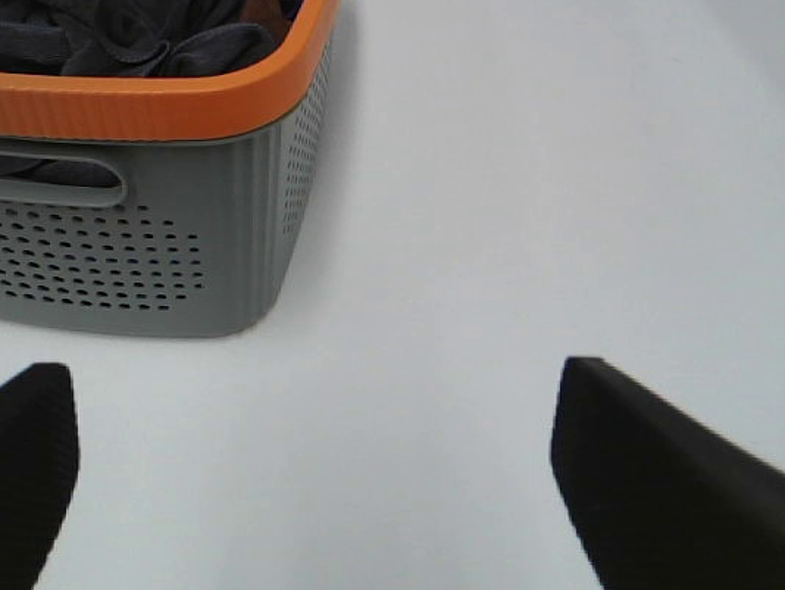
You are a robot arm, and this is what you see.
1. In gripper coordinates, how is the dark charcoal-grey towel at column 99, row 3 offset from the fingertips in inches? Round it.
5 in to the left, 2 in up, 14 in forward
